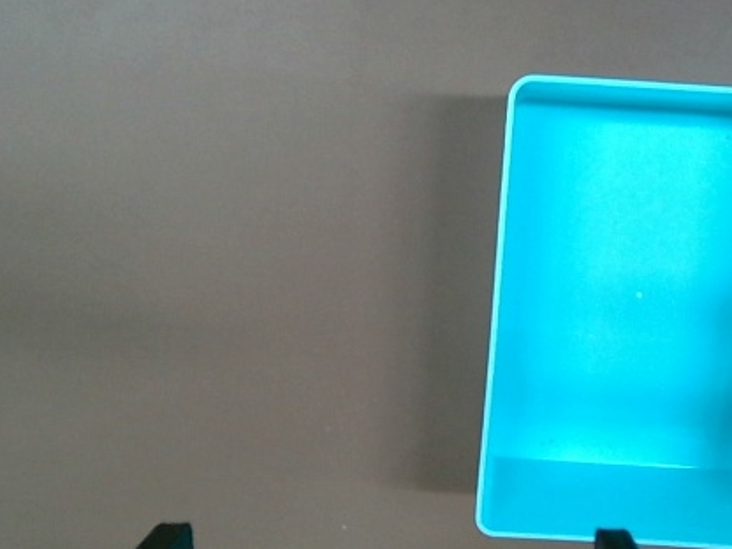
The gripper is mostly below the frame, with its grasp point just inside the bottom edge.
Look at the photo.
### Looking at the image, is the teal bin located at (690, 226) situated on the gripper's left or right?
right

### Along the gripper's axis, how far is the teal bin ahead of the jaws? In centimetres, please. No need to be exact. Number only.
38

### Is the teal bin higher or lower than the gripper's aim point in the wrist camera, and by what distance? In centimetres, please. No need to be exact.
7 up

